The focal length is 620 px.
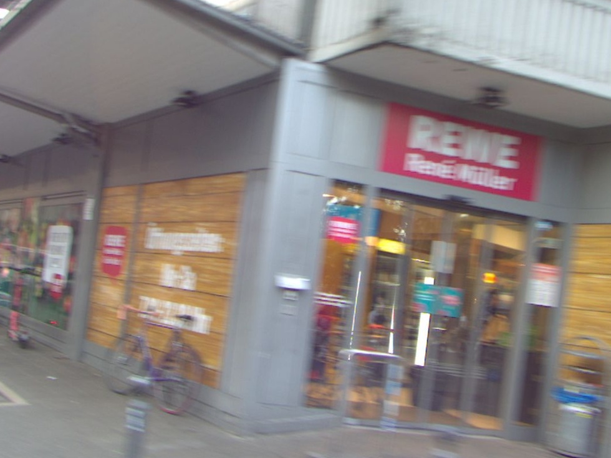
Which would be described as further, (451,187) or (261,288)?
(451,187)

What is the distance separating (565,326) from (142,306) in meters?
4.92

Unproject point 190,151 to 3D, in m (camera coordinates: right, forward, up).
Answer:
(-1.32, 7.13, 0.85)

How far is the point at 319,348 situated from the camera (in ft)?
21.9

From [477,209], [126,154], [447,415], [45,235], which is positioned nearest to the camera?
[477,209]

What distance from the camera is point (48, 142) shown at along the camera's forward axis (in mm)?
11161

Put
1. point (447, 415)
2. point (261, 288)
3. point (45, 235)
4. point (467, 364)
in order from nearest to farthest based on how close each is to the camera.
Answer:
point (261, 288)
point (447, 415)
point (467, 364)
point (45, 235)

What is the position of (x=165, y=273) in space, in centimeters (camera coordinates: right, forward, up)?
(-166, 721, -51)

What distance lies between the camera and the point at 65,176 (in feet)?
33.9

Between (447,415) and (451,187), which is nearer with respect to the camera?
(451,187)

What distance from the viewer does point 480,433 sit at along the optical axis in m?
6.38

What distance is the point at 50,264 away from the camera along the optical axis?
1041cm

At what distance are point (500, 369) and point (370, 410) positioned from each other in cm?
199

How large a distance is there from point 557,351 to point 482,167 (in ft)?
6.75

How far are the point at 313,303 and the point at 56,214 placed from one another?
20.9 feet

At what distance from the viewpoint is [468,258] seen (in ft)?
26.0

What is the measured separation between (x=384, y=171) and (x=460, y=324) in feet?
9.01

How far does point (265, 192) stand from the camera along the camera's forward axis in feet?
19.3

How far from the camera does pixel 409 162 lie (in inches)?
245

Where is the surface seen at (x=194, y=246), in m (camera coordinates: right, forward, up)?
(-1.24, 6.81, -0.19)

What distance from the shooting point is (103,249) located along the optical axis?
28.6 ft

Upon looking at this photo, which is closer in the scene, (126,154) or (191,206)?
(191,206)

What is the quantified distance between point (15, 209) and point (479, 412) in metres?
9.78
